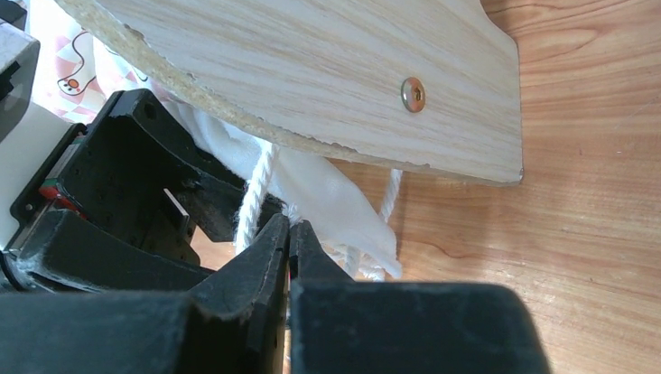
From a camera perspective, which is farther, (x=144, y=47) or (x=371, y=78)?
(x=371, y=78)

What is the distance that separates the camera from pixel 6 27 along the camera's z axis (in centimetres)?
10.5

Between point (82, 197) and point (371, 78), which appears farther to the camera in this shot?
point (82, 197)

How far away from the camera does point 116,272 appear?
0.13 metres

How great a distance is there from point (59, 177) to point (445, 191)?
0.19 m

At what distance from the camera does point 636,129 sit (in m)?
0.17

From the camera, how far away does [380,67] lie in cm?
11.3

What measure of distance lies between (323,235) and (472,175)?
0.07 metres

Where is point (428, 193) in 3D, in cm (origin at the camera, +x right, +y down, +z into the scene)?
(5.8, 0.4, 23.7)

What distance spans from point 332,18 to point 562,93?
0.14 m

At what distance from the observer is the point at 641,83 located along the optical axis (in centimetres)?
16.9

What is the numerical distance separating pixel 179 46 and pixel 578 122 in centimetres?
18.3

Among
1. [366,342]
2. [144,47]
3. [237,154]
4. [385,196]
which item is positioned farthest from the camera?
[385,196]

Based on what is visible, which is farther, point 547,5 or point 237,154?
point 547,5

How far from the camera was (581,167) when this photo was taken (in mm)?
182

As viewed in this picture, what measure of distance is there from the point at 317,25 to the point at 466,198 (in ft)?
0.51

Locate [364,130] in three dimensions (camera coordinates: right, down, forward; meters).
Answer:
(0.009, -0.015, 0.106)

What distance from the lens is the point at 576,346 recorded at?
7.04 inches

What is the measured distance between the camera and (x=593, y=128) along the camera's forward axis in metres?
0.18

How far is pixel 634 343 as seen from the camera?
0.542 feet

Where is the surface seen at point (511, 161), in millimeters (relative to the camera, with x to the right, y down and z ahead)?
(85, -12, 186)

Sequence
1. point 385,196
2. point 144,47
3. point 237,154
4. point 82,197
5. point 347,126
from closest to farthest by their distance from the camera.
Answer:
point 144,47
point 347,126
point 82,197
point 237,154
point 385,196

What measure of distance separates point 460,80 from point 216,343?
13.7 centimetres
